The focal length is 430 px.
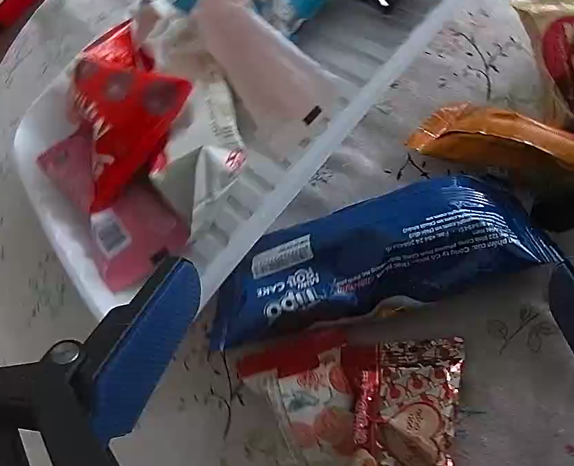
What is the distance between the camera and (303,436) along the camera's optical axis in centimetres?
15.1

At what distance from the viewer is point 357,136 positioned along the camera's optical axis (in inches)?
7.80

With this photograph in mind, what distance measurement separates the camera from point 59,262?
235 mm

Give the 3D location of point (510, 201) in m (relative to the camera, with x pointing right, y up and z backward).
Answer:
(0.082, 0.010, -0.144)

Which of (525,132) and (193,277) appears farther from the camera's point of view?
(525,132)

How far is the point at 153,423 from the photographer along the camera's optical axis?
0.184 meters

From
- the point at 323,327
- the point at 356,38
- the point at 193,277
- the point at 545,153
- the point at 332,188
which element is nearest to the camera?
the point at 193,277

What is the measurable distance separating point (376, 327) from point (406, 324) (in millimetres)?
12

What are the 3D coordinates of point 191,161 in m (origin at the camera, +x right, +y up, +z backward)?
(-0.038, 0.027, -0.167)

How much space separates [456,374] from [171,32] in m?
0.226

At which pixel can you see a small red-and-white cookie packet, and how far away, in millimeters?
(367, 424), 142 millimeters

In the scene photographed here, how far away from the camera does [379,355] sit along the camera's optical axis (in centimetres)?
15.3

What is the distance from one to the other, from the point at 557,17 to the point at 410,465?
19.9 cm

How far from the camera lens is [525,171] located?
14.7cm

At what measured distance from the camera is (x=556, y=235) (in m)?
0.151

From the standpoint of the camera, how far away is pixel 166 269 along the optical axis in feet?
0.350

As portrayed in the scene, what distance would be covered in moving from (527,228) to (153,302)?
122mm

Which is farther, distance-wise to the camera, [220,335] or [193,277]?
[220,335]
